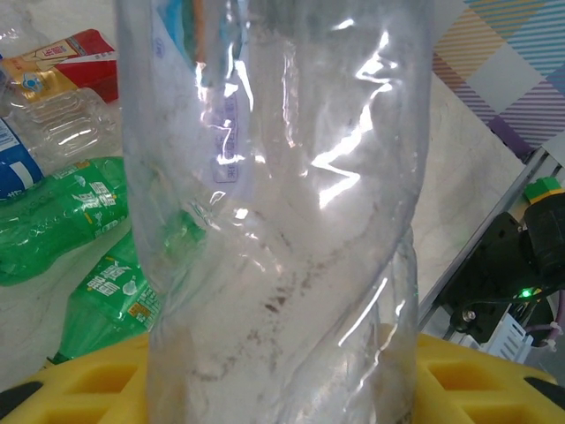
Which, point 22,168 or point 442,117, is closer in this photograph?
point 22,168

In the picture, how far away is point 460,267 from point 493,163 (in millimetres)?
219

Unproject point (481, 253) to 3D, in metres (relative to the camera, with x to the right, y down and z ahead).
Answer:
(0.254, 0.051, 0.427)

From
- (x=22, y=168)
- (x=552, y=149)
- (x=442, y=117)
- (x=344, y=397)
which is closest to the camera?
(x=344, y=397)

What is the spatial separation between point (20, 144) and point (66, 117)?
4.0cm

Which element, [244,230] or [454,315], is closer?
[244,230]

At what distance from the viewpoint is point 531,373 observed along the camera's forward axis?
0.065m

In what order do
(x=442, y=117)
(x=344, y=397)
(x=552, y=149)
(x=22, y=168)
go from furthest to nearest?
(x=552, y=149)
(x=442, y=117)
(x=22, y=168)
(x=344, y=397)

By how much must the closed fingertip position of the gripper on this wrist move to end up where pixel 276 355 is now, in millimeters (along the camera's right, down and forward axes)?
(-1, -12, -37)

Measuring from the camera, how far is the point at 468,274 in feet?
1.360

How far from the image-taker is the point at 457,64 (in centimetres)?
63.9

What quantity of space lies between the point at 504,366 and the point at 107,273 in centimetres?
24.0

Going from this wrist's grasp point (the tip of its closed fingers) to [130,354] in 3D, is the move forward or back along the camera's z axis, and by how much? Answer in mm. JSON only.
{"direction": "back", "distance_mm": 21}

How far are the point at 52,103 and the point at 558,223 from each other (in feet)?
1.543

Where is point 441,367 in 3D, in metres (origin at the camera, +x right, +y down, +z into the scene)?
(0.033, 0.031, 0.069)

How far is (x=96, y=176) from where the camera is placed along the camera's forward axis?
0.880 ft

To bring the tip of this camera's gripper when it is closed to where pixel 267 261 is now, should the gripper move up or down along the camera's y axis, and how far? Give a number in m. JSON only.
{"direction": "up", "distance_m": 0.027}

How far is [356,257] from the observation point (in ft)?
0.210

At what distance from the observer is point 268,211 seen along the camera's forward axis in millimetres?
67

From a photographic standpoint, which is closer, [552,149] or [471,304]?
[471,304]

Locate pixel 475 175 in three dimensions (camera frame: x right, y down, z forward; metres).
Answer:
(0.296, -0.057, 0.515)

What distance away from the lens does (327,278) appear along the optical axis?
0.061m

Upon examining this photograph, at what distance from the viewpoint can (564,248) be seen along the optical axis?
12.58 inches

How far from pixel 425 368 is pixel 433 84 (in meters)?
0.618

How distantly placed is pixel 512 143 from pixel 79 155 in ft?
2.309

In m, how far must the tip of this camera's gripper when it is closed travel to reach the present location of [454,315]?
0.367

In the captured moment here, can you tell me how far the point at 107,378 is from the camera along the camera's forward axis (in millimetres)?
70
